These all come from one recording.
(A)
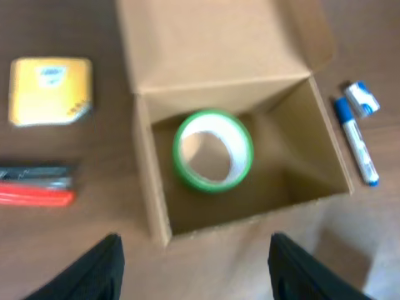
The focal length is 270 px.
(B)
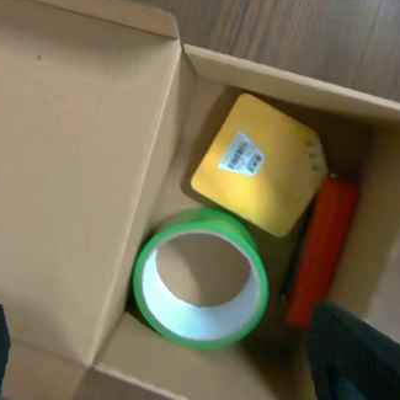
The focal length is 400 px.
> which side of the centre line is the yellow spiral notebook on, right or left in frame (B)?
right
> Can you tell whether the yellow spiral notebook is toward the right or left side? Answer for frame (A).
left
